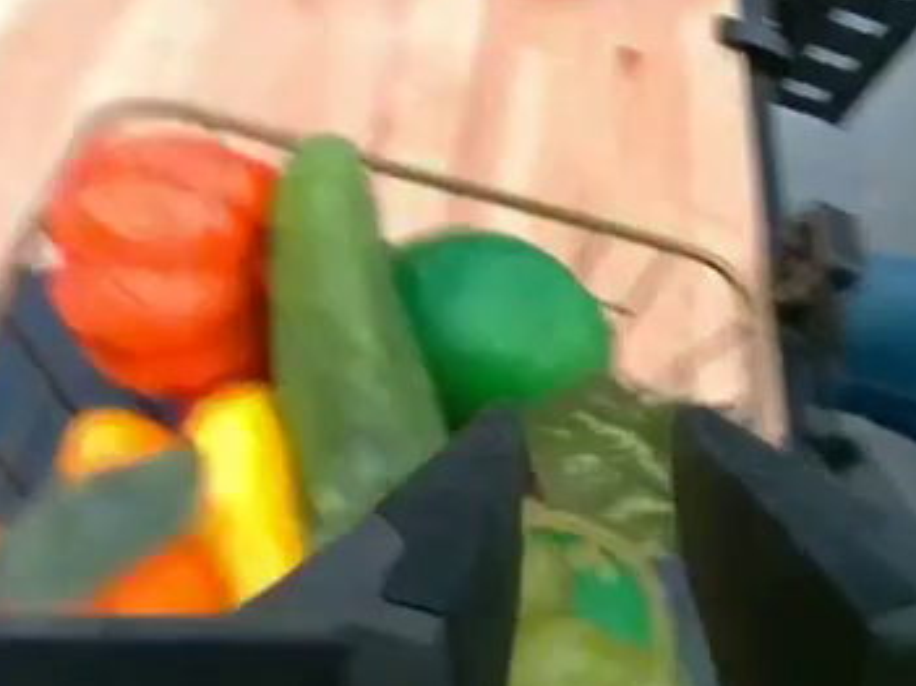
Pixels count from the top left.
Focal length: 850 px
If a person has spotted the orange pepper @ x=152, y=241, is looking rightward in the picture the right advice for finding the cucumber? yes
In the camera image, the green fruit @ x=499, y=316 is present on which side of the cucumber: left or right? right
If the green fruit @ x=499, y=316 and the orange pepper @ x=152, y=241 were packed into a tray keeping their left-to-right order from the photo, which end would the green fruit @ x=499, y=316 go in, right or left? right
